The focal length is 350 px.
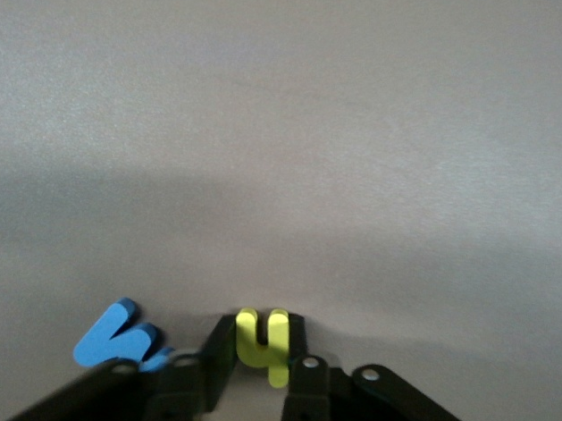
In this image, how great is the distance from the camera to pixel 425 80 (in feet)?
0.496

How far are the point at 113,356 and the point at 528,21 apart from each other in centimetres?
23.1

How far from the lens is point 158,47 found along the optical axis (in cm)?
14.7

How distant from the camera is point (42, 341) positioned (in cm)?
15.3

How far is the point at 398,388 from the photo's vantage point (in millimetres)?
102

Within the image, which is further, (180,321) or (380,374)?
(180,321)

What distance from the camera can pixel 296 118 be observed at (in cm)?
15.1

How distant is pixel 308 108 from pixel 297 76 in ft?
0.048

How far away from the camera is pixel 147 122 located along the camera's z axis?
149mm

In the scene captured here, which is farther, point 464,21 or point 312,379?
point 464,21

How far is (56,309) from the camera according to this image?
0.152 metres

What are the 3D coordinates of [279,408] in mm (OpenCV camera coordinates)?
(-1, 92, 158)

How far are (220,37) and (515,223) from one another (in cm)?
15.5

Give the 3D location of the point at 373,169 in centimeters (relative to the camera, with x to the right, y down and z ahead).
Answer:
(4.1, -1.8, 15.3)

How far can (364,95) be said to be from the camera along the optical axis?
151 mm

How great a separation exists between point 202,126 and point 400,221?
9.7cm

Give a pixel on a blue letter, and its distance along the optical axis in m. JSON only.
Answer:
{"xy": [100, 340], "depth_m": 0.146}
